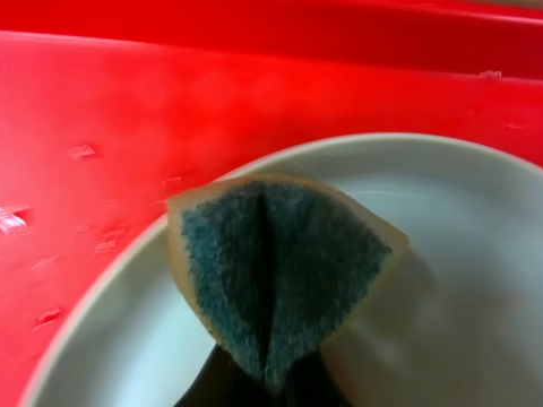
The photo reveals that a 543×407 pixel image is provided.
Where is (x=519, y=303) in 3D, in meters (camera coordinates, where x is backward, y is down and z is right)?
(-0.112, 0.031, 0.076)

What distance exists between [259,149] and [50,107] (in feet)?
0.195

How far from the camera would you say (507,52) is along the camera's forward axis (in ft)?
0.388

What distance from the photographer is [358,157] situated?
11.0 cm

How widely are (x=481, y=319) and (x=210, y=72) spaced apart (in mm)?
110

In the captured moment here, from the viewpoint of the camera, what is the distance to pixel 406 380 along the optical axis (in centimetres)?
10.5

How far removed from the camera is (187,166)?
4.12 inches

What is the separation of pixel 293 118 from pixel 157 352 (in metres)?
0.076

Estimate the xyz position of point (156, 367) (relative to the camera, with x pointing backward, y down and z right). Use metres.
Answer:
(-0.096, 0.043, -0.030)

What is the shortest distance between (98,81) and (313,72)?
6.3 cm

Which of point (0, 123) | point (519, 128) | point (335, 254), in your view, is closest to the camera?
point (335, 254)

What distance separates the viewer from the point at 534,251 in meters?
0.112

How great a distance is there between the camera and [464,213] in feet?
0.368

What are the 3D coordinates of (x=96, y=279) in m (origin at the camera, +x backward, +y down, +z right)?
(-0.097, 0.020, -0.047)

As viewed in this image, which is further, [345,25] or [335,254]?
[345,25]

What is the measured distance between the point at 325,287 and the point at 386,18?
0.270 feet

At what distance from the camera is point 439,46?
0.378 feet

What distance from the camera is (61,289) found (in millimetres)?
96

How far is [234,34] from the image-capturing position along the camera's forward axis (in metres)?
0.107

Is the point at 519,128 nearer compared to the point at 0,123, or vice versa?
the point at 0,123

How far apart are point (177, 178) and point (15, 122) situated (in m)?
0.046

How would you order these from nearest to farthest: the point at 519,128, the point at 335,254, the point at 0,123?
the point at 335,254 → the point at 0,123 → the point at 519,128

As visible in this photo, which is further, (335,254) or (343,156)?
(343,156)
